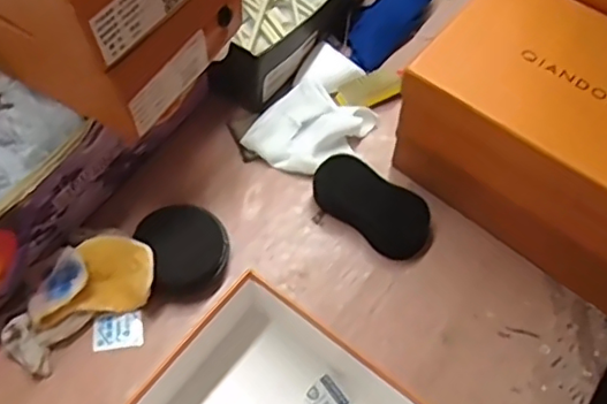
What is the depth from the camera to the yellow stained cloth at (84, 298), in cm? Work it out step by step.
Edges: (4, 352), (150, 247)
True size across the view ~ 16.6 cm
Size in the image = sqrt((150 - 4)**2 + (352 - 247)**2) = 180 px
Focal length ~ 650 px
Depth = focal length * true size / size in the image = 650 * 16.6 / 180 = 59.9 cm
